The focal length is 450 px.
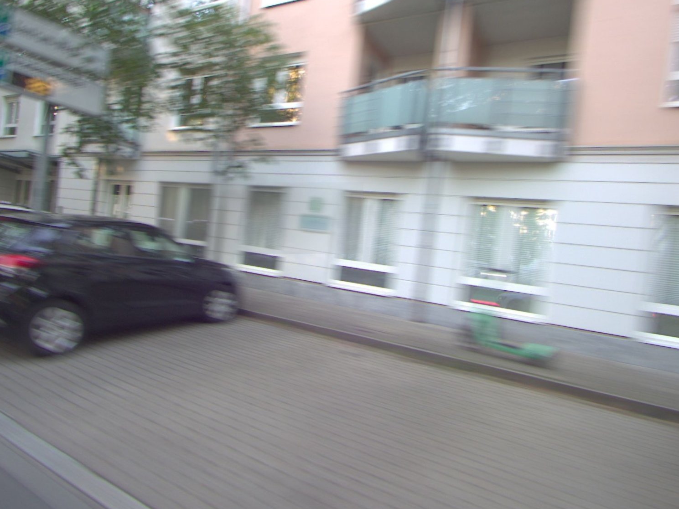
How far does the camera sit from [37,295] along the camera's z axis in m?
4.45

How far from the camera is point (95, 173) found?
14.4 m

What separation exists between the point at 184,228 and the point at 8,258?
26.8 feet

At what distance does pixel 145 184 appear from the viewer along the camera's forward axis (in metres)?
13.1

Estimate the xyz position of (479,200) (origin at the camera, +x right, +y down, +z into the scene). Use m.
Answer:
(2.58, -0.96, 8.30)

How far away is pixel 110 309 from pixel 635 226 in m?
7.45

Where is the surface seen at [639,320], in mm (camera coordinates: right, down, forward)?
(4533, 959, 6847)

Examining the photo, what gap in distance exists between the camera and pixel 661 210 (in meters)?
6.91

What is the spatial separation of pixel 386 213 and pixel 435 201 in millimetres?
1215

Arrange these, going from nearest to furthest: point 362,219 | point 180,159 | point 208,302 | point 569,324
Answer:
1. point 208,302
2. point 569,324
3. point 362,219
4. point 180,159

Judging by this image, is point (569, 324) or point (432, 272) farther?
point (432, 272)

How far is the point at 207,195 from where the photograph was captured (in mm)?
11724

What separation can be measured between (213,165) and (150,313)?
21.3ft

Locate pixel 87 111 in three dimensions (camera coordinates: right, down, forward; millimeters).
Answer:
(-3818, -2077, 6791)

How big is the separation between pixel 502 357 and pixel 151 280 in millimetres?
4722

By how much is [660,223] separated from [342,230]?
5.62 metres

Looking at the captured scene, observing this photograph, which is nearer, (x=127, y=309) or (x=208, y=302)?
(x=127, y=309)

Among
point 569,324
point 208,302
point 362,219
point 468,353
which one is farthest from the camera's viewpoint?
point 362,219

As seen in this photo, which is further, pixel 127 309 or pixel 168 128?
pixel 168 128

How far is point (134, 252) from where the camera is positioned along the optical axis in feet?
18.5

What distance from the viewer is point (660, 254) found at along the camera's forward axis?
6.86 meters

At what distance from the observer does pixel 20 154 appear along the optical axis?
677 inches

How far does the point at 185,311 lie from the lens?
628 cm
